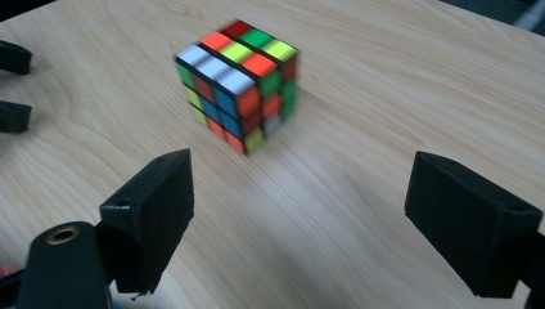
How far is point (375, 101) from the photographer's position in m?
0.22

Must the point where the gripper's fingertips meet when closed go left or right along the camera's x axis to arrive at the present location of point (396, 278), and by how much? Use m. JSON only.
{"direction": "right", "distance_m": 0.057}

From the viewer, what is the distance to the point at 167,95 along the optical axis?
0.23 m

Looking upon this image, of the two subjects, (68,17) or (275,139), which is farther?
(68,17)

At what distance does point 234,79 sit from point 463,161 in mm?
160

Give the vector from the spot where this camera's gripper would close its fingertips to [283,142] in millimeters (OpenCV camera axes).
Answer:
(-1, -15, 89)

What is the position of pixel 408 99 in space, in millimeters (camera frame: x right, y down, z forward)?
(108, -43, 221)

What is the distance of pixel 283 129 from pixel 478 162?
135 millimetres

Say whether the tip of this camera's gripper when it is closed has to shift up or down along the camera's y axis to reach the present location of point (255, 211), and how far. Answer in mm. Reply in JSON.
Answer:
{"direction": "down", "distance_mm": 29}

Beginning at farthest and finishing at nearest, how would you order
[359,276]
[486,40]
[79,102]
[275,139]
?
[486,40] → [79,102] → [275,139] → [359,276]

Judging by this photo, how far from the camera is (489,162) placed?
0.611ft

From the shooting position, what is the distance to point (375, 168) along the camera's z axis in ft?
0.61

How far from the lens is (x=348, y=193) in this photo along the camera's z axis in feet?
0.58

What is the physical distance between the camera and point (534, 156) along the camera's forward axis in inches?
7.39

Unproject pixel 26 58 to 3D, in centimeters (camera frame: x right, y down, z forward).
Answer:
(-21.6, -8.4, 24.4)

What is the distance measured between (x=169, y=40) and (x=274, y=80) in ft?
0.54

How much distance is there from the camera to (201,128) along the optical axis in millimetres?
211

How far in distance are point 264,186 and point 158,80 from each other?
0.14m

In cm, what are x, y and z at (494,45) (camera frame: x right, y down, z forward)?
(20.5, -10.0, 25.6)

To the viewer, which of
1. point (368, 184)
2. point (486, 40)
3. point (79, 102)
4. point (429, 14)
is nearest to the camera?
point (368, 184)

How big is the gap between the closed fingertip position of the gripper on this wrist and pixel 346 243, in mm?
73

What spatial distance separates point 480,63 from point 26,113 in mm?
373

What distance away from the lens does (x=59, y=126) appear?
217 mm

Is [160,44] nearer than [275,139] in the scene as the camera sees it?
No

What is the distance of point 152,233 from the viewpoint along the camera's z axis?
0.233 feet

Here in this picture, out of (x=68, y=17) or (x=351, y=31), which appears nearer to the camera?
(x=351, y=31)

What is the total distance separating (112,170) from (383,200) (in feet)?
0.60
